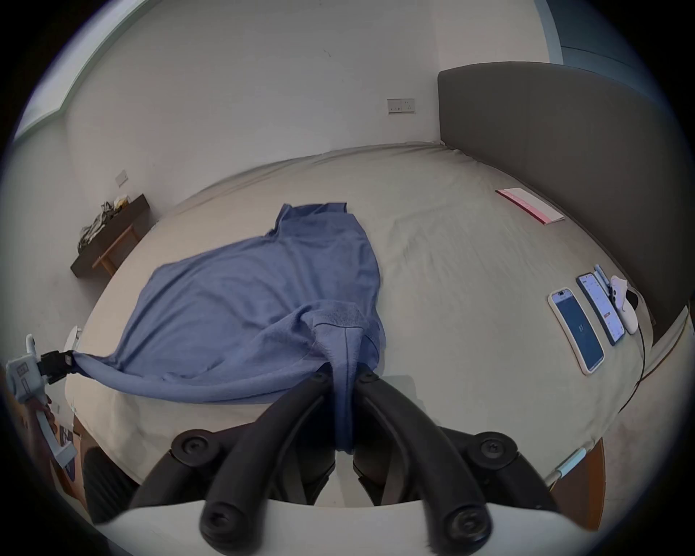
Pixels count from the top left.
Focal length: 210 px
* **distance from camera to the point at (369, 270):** 33.8 centimeters.
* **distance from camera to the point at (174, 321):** 32.1 centimeters.
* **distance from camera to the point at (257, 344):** 24.6 centimeters.
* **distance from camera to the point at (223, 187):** 101.2 centimeters.
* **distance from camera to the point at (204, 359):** 25.6 centimeters.
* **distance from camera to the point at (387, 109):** 96.0 centimeters.
